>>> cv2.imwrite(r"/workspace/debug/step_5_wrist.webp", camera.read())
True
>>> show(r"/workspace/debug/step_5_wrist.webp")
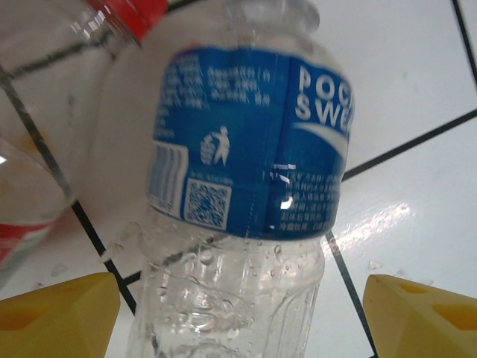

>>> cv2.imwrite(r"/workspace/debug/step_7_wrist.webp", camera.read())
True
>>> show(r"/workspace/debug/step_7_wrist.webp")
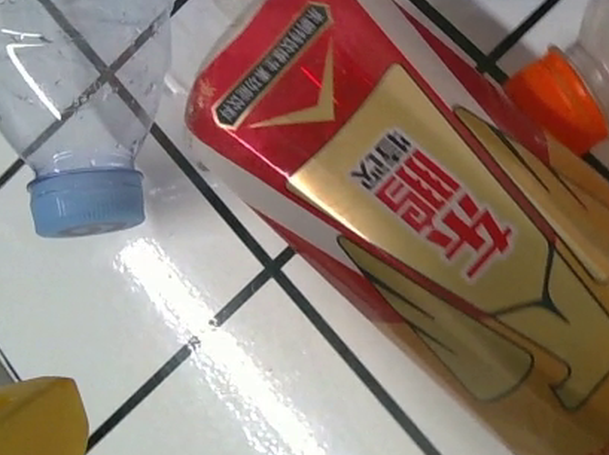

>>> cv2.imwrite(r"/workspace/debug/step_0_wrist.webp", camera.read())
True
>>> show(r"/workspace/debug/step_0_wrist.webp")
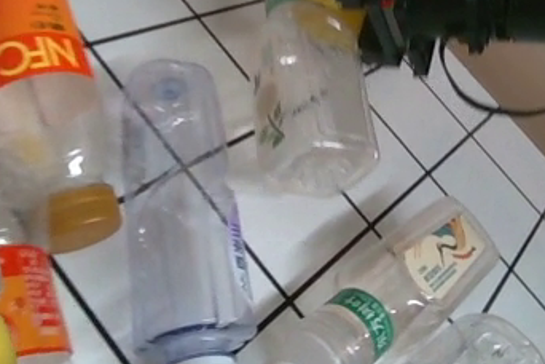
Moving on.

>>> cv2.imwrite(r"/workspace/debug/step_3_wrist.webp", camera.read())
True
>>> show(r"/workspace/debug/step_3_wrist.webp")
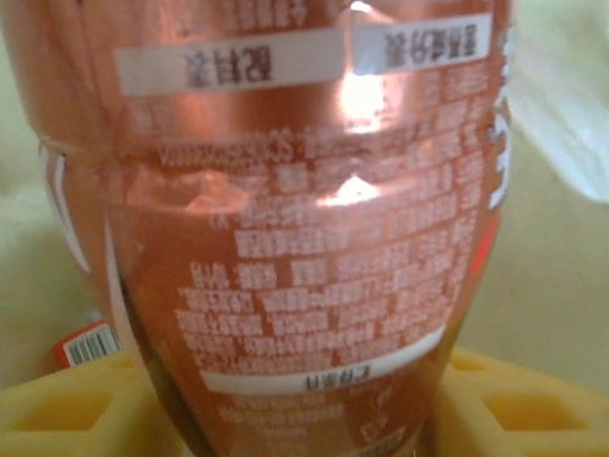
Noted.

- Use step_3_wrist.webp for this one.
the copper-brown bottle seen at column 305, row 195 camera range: 5 cm
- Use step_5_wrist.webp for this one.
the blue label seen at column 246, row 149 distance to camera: 7 cm
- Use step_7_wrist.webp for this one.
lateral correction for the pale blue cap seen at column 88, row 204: Left 8 cm
